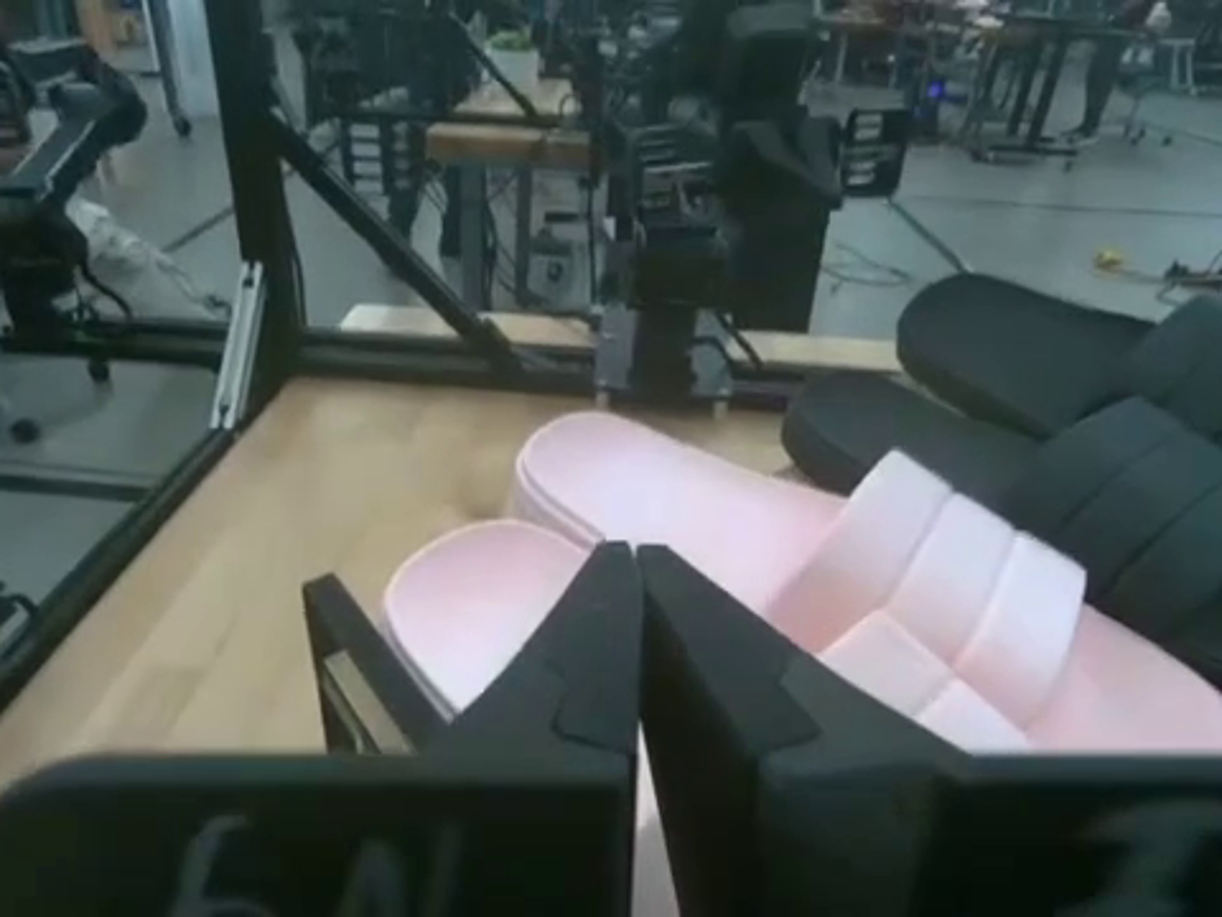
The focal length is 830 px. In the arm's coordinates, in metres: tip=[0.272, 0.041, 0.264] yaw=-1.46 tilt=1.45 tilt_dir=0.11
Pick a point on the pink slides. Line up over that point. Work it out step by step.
Pink slides: pixel (821, 587)
Spot straight below the gripper: below the picture
Offset right in the picture ≈ 0.065 m
Offset up in the picture ≈ 0.102 m
Picture right, in the arm's axes = (cos(yaw), sin(yaw)) = (cos(-1.46), sin(-1.46)) = (0.111, -0.994)
Picture up, in the arm's axes = (-sin(yaw), cos(yaw)) = (0.994, 0.111)
Move = offset right × picture right + offset up × picture up = 0.065 × (0.111, -0.994) + 0.102 × (0.994, 0.111) = (0.109, -0.053) m
New position = tip + move = (0.272, 0.041) + (0.109, -0.053) = (0.381, -0.012) m
Distance to move = √(0.109² + (-0.053)²) = 0.121 m
Lined up before the move (within 0.02 m)? 0.121 ≥ 0.02, so no
